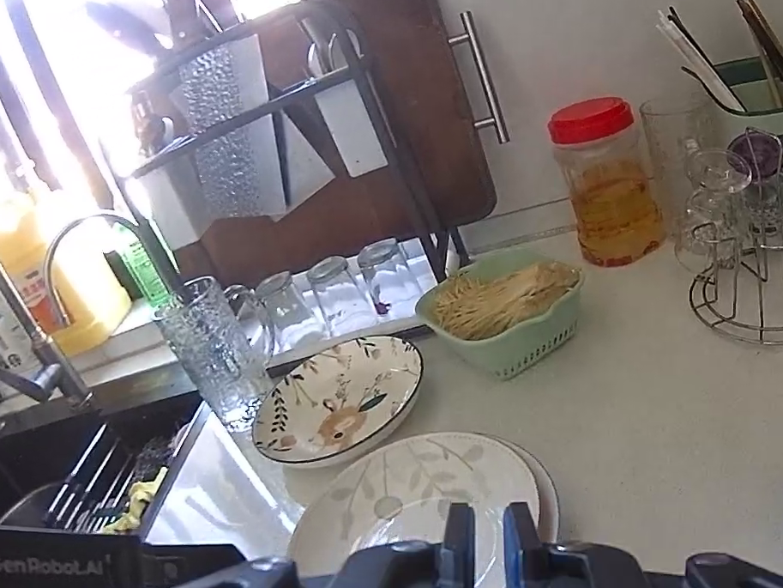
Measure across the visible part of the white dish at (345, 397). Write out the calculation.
Physical span ≈ 18.5 cm
Edge pixels: (260, 452), (420, 354)
Apparent span = √((420 - 260)² + (452 - 354)²) = 188 px
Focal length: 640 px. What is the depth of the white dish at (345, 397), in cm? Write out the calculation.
Depth = focal length · physical span / apparent span = 640 · 18.5 / 188 = 63.0 cm
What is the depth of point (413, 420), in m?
0.579
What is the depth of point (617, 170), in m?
0.637
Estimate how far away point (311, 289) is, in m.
0.714
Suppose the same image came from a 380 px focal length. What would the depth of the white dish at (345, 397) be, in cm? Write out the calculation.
Depth = focal length · physical span / apparent span = 380 · 18.5 / 188 = 37.4 cm
